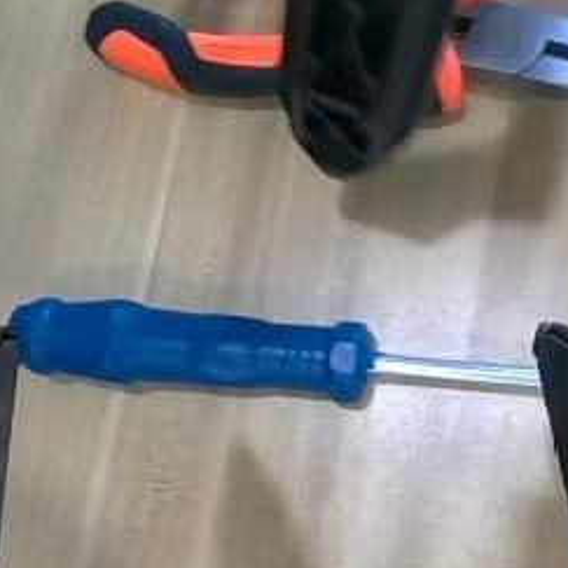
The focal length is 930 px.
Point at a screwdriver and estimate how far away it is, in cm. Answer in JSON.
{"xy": [111, 342], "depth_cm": 21.4}
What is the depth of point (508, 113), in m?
0.211
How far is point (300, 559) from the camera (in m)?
0.211
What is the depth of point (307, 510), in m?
0.212
